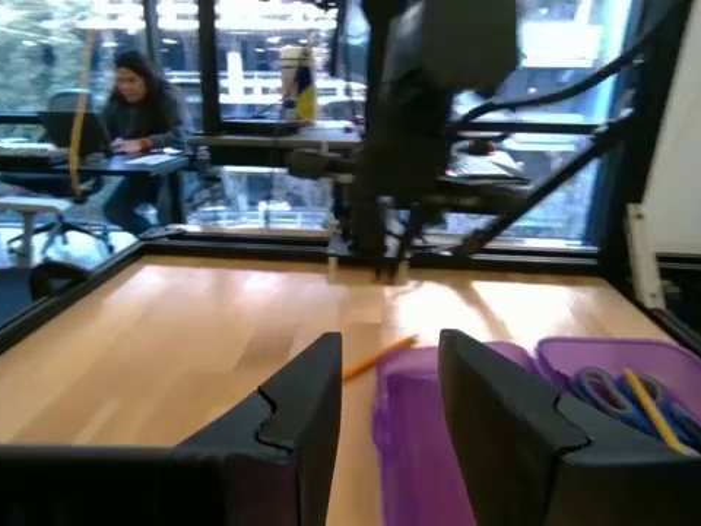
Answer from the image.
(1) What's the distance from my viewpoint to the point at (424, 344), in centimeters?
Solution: 52.1 cm
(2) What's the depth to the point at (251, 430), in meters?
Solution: 0.061 m
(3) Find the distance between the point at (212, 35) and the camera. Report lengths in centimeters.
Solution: 103.0 cm
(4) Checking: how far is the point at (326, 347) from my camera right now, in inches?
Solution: 3.7 in
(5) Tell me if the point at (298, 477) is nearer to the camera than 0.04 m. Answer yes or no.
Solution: No
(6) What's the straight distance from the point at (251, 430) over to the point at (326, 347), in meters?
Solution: 0.034 m
